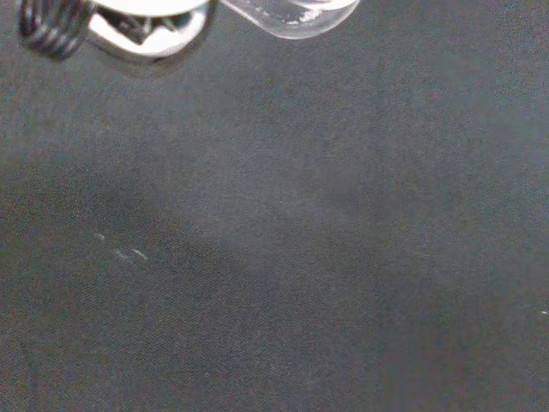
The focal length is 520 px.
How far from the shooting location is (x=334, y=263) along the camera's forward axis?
0.207 metres

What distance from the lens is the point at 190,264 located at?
18.7 cm

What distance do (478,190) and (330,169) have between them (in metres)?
0.077

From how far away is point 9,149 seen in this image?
7.00 inches

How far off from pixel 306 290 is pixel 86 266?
7.9 centimetres

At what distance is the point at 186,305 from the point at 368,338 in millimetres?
71

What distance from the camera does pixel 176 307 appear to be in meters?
0.180

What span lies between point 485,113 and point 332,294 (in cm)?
13.4

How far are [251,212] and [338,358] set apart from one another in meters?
0.063

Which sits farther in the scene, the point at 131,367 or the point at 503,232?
the point at 503,232

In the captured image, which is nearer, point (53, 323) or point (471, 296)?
point (53, 323)

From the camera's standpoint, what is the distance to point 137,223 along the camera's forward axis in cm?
18.5

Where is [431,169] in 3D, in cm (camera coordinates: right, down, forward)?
(7.1, -1.7, 24.2)

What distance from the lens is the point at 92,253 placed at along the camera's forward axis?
0.176 metres

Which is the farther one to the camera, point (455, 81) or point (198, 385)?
point (455, 81)

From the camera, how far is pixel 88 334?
16.8cm

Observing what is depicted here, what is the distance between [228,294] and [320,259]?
4.0cm

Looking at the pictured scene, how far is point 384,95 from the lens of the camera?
24.7 cm

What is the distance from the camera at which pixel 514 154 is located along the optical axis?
0.265 m

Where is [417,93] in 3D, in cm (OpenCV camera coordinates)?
(6.8, -5.5, 25.5)

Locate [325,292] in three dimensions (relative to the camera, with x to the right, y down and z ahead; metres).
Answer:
(0.019, 0.033, 0.201)
